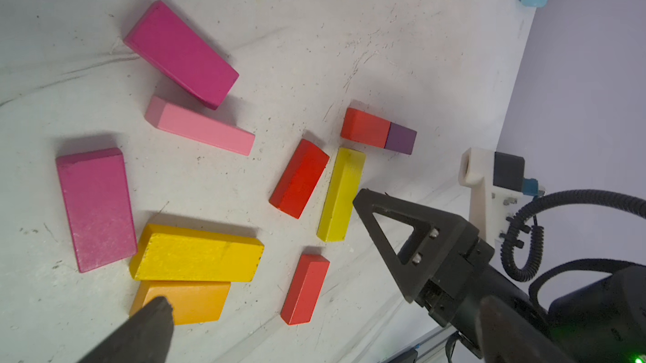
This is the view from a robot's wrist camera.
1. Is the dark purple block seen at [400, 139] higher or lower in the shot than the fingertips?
Higher
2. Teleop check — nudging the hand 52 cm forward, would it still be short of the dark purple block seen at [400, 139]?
No
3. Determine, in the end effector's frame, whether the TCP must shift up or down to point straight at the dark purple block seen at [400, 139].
Down
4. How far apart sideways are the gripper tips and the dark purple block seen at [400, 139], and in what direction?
Right: 85 mm
